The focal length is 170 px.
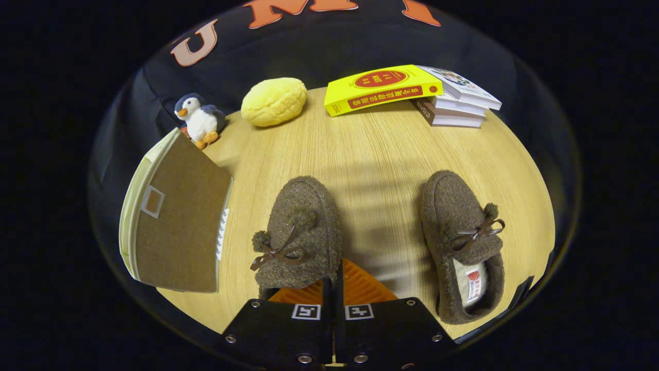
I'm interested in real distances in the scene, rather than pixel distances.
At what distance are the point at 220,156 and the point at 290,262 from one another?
395 millimetres

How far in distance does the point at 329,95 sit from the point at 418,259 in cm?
40.7

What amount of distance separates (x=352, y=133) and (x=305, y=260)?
0.904ft

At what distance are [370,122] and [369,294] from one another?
13.08 inches

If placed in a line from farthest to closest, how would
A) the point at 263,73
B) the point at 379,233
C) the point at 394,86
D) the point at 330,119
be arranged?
the point at 263,73 → the point at 330,119 → the point at 394,86 → the point at 379,233

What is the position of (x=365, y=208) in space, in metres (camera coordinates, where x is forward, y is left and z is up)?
(0.229, -0.042, -0.025)

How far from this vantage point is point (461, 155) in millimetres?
240

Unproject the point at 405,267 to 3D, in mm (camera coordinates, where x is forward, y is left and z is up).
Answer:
(178, -88, -107)

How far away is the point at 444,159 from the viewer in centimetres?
24.3

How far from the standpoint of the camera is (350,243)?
0.208m

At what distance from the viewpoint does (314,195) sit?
0.152 meters

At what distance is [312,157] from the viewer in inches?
11.52

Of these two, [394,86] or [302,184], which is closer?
[302,184]

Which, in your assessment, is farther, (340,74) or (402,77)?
(340,74)

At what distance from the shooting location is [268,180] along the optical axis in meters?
0.283

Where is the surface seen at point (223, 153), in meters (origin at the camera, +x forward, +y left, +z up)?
(0.359, 0.290, 0.114)

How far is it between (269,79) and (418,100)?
1.725ft

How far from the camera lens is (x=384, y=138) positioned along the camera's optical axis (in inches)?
11.29

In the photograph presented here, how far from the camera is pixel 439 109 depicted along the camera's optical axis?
26.5 cm

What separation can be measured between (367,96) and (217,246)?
42.7 centimetres

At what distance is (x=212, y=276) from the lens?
189mm

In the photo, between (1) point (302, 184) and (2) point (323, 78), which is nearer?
(1) point (302, 184)

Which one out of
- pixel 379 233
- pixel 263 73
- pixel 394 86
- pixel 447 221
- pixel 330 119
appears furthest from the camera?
pixel 263 73
